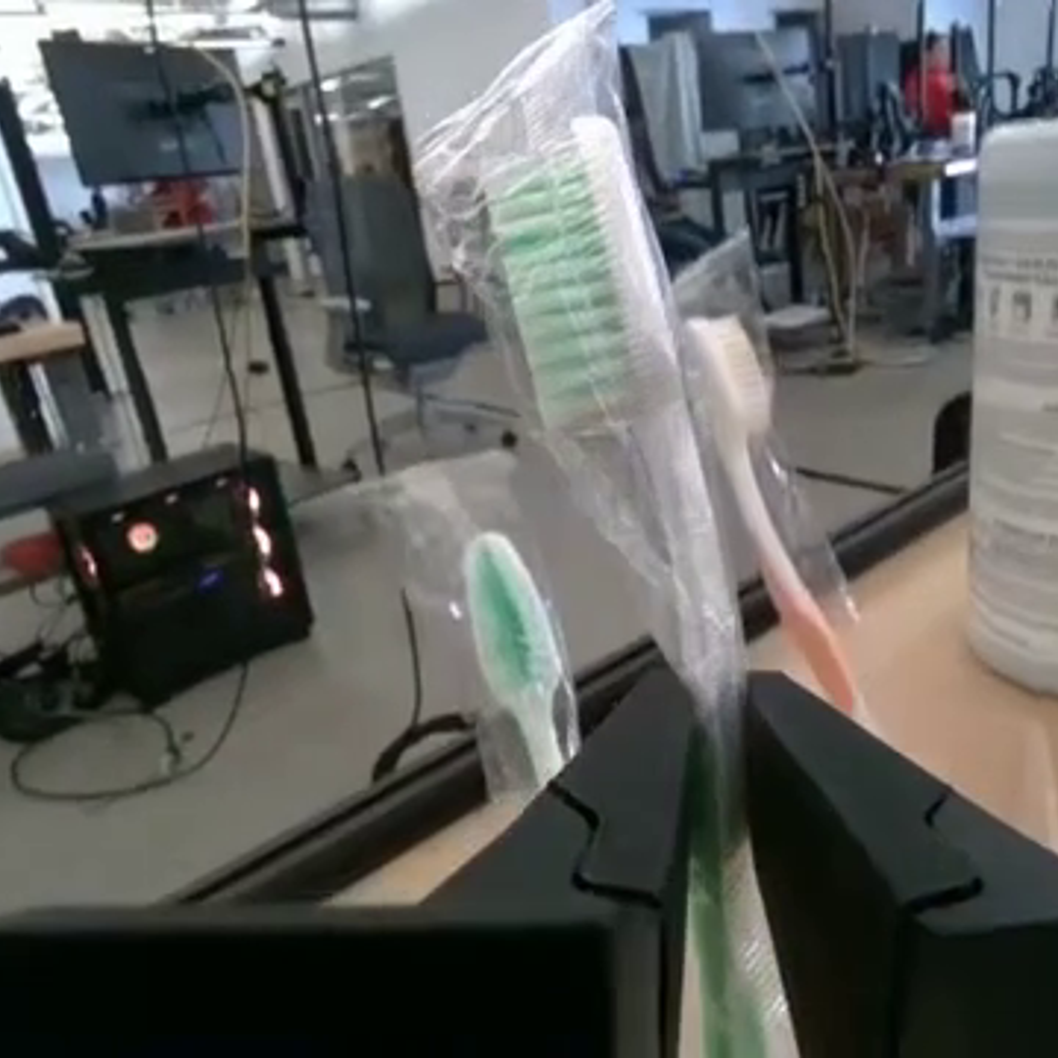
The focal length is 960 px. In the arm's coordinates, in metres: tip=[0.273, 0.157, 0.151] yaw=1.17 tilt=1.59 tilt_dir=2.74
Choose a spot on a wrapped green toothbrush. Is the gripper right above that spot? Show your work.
Wrapped green toothbrush: at (592, 324)
Going straight down, the gripper lands at: (712, 704)
Error right in the image ≈ -0.010 m
Error up in the image ≈ 0.014 m
Image right, in the arm's axes = (cos(yaw), sin(yaw)) = (cos(1.17), sin(1.17)) = (0.390, 0.921)
Image up, in the arm's axes = (-sin(yaw), cos(yaw)) = (-0.921, 0.390)
Move = error right × image right + error up × image up = -0.010 × (0.390, 0.921) + 0.014 × (-0.921, 0.390) = (-0.017, -0.004) m
New position = tip + move = (0.273, 0.157) + (-0.017, -0.004) = (0.256, 0.153) m
Distance to move = √((-0.017)² + (-0.004)²) = 0.017 m
Lined up (within 0.02 m)? 0.017 < 0.02, so yes
